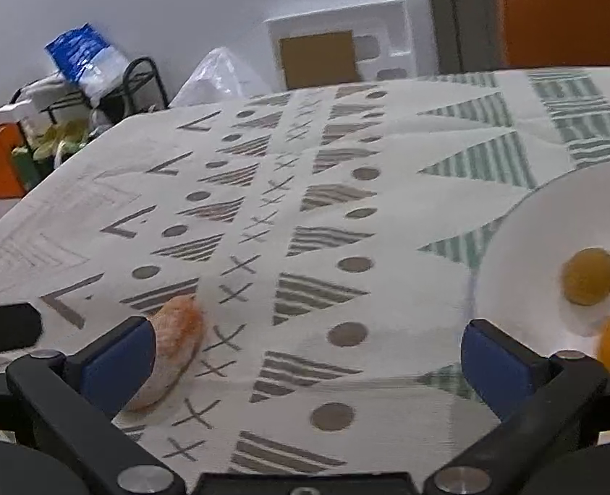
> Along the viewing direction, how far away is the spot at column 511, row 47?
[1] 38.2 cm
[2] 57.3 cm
[2]
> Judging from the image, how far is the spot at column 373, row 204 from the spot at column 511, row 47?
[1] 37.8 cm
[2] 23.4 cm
[1]
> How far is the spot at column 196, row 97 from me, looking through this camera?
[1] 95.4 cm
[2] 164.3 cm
[2]
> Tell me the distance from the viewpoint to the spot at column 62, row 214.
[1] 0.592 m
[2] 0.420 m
[2]
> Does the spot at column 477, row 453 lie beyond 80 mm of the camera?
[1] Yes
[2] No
[2]
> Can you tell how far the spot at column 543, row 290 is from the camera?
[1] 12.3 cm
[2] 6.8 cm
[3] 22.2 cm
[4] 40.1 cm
[3]
